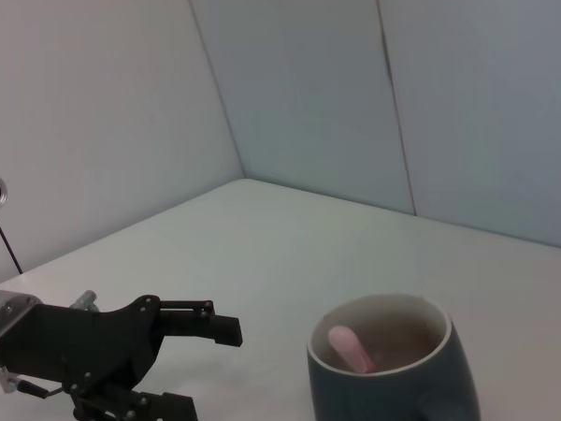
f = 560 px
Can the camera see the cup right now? Yes.
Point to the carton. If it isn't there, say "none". none
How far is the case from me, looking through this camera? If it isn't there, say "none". none
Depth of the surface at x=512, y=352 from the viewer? About 39.9 centimeters.
